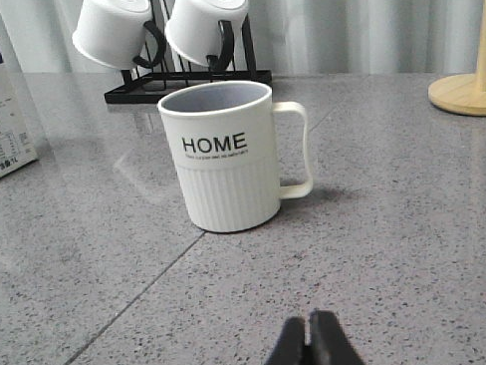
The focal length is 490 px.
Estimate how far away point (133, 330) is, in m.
0.29
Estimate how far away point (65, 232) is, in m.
0.40
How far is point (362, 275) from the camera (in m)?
0.32
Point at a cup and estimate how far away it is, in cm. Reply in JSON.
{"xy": [217, 123], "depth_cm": 32.5}
